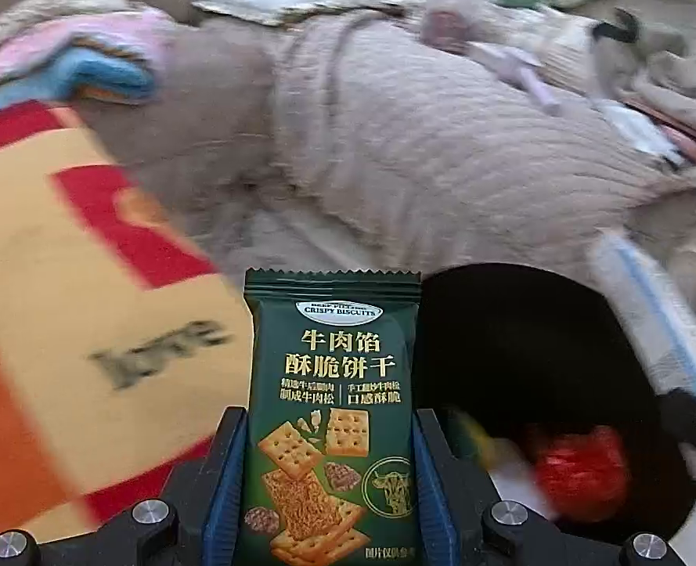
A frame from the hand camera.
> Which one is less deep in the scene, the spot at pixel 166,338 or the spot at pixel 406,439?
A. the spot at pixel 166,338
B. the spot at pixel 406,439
B
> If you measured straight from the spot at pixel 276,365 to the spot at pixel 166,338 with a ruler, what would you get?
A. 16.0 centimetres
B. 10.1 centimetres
B
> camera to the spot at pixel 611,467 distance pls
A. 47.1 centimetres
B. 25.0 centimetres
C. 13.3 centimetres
B
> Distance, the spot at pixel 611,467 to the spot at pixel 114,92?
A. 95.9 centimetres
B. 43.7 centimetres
A
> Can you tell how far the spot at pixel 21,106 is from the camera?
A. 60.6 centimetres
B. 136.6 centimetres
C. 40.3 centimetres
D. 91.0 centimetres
C
